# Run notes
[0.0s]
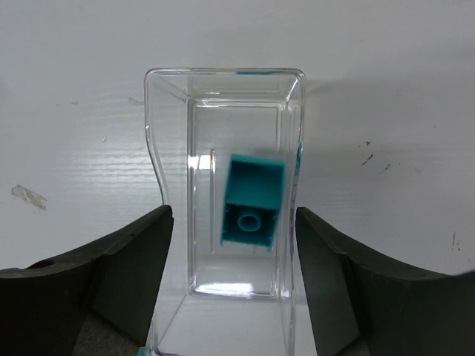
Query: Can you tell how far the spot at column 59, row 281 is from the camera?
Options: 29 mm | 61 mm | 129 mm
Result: 61 mm
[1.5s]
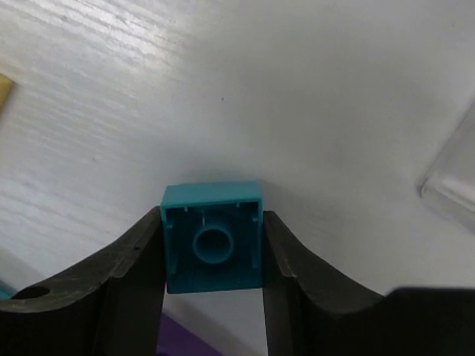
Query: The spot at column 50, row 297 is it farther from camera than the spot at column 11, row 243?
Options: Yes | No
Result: No
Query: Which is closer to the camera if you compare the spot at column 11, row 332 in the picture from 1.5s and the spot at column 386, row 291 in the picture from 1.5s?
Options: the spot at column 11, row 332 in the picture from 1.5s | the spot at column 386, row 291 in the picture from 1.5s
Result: the spot at column 11, row 332 in the picture from 1.5s
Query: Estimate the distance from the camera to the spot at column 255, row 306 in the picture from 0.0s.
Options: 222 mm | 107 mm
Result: 222 mm
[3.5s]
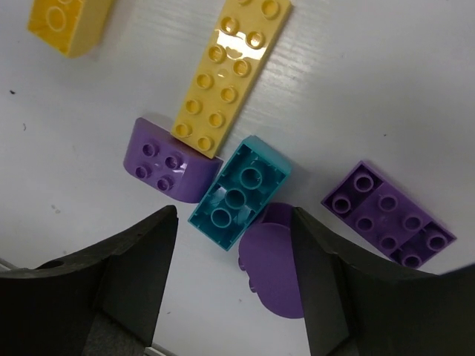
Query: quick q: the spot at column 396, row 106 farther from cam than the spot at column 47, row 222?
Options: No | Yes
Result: No
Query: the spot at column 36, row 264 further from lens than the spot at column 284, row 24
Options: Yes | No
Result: Yes
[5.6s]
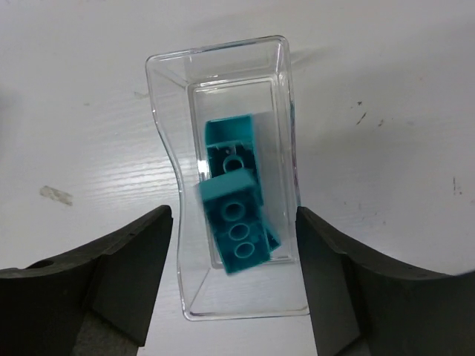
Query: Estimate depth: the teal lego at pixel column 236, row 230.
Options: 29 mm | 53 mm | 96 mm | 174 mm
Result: 174 mm
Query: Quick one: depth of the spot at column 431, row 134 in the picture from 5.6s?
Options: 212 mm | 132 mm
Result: 212 mm
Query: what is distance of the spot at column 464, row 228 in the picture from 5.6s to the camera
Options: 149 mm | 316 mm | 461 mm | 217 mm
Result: 217 mm
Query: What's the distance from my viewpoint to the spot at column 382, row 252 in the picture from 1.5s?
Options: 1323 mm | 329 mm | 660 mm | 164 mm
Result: 164 mm
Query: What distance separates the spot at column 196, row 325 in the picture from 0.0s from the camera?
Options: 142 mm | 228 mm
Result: 228 mm
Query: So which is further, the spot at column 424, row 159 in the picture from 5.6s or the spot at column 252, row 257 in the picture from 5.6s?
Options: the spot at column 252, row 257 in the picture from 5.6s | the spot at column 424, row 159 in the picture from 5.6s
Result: the spot at column 424, row 159 in the picture from 5.6s
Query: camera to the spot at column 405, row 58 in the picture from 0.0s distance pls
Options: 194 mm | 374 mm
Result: 194 mm
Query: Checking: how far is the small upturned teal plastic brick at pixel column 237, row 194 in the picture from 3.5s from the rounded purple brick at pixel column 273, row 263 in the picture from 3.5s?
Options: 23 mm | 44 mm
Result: 44 mm
